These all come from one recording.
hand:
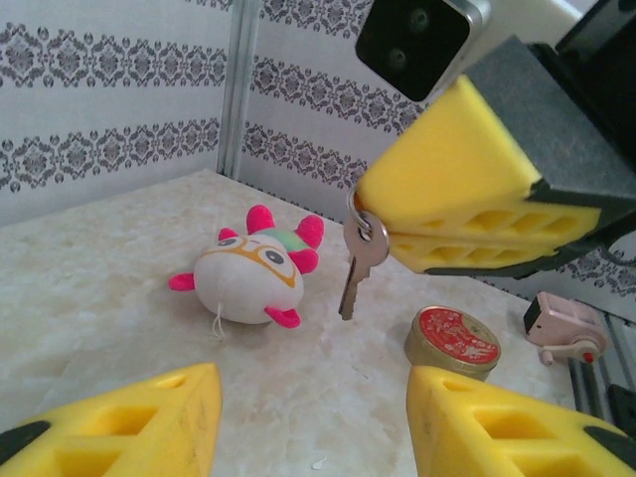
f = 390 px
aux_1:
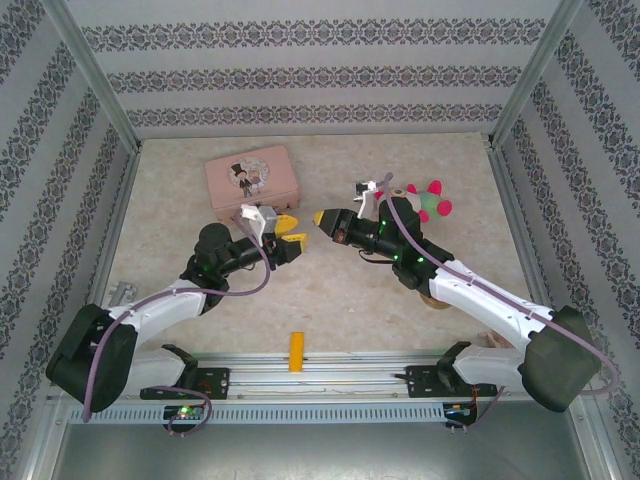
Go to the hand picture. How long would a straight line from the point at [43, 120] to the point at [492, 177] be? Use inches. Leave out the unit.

24

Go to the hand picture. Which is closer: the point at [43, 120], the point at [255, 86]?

point at [43, 120]

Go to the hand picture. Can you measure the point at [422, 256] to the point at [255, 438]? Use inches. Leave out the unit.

11

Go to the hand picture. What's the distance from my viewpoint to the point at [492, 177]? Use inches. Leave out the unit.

3

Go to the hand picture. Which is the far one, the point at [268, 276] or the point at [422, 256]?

point at [268, 276]

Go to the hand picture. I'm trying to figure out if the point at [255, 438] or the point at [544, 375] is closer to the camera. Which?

point at [255, 438]

